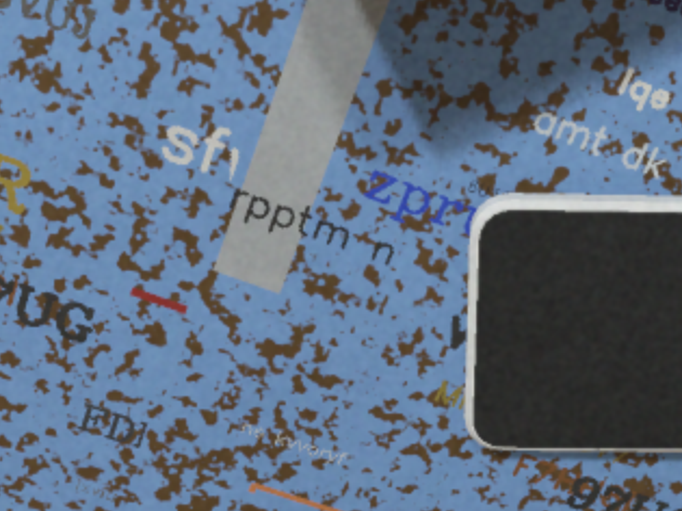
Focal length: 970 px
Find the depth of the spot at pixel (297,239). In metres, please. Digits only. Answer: 0.242
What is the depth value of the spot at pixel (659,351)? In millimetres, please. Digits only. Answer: 235
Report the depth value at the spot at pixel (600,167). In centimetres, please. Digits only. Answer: 22.8
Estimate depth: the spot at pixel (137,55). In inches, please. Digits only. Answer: 9.0
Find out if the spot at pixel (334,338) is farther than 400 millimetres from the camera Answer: Nope
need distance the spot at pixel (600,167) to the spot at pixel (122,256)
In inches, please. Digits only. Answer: 4.7
